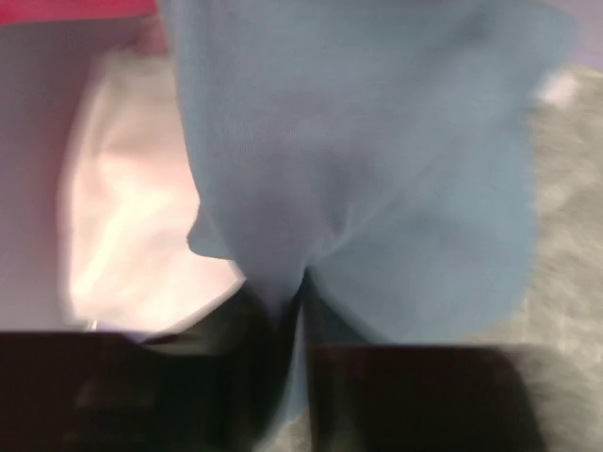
<question>need distance the point at x=592, y=153 to the point at x=429, y=77
I need it in cm.</question>
<answer>19.7</answer>
<question>Depth of the point at x=429, y=77 from the viewer? I need it in cm.</question>
<answer>23.9</answer>
<question>hey which is further back, the point at x=592, y=153 or the point at x=31, y=313</question>
<answer>point at x=592, y=153</answer>
<question>What's the spatial distance between the point at x=395, y=195 and the point at x=31, y=313? I need it in cm.</question>
<answer>27.2</answer>
<question>how far away is the point at x=88, y=306 from the point at x=480, y=299
I need it in cm.</question>
<answer>29.5</answer>
<question>I'd like the distance from the camera to the point at x=88, y=306. I need it in cm.</question>
<answer>25.0</answer>
